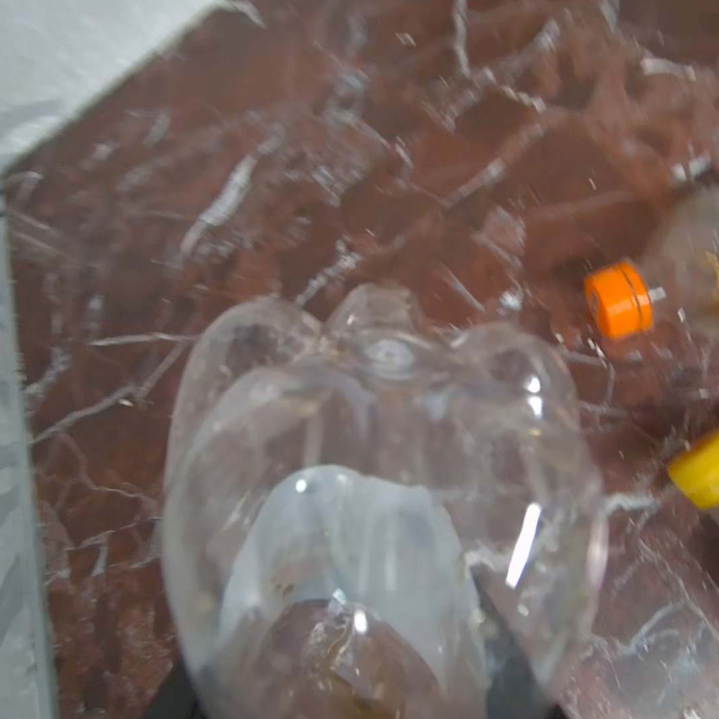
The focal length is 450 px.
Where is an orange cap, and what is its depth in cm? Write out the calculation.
Position in the image: (616, 286)
Edges: (608, 267), (631, 333)
Size in pixels = √((631 - 608)² + (333 - 267)²) = 70 px
Real size ≈ 3.0 cm
Distance = focal length × real size / size in pixels = 450 × 3.0 / 70 = 19.3 cm
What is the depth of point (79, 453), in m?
0.342
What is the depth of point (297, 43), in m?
0.363
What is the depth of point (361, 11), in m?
0.348
